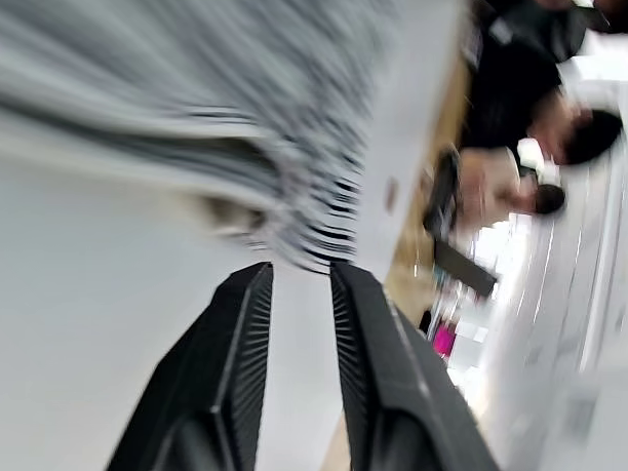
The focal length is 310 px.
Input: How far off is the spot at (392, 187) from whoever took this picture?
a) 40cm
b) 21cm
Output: a
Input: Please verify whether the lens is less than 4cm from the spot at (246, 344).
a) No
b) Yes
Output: a
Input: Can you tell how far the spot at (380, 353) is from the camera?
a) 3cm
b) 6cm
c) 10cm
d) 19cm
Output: b
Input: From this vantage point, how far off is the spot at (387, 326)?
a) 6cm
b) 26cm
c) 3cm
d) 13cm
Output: a
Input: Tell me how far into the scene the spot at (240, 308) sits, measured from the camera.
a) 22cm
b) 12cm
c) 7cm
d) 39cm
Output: c
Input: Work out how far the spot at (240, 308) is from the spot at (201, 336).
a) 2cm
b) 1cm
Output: b
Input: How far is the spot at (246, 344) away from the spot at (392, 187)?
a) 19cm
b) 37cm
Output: b
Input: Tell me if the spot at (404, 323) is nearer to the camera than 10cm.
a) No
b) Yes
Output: b
